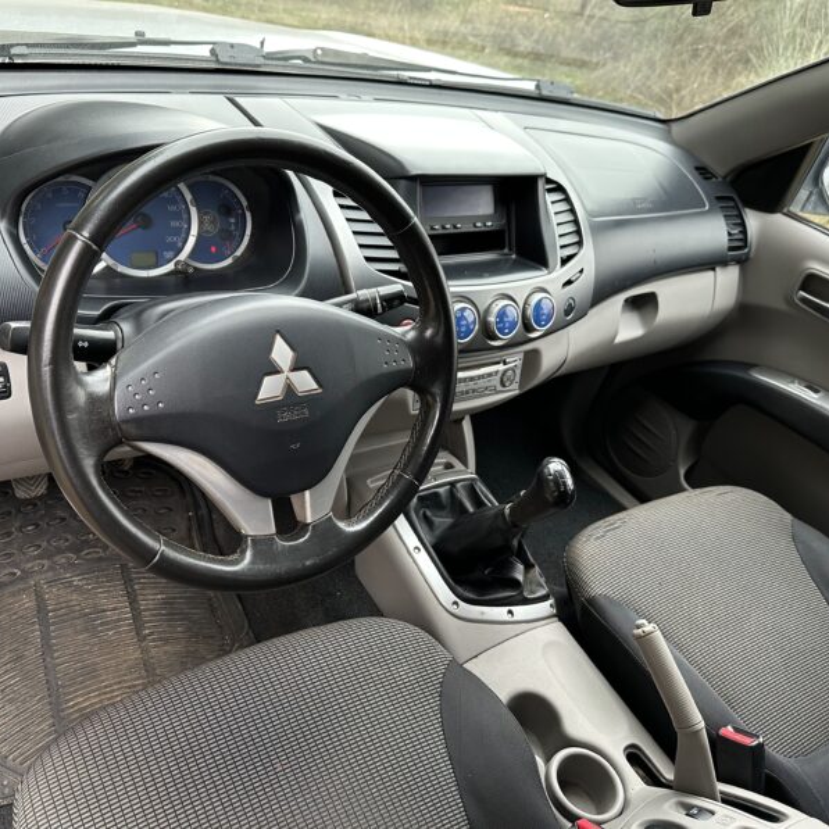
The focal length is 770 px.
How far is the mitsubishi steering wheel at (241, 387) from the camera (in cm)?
68.3
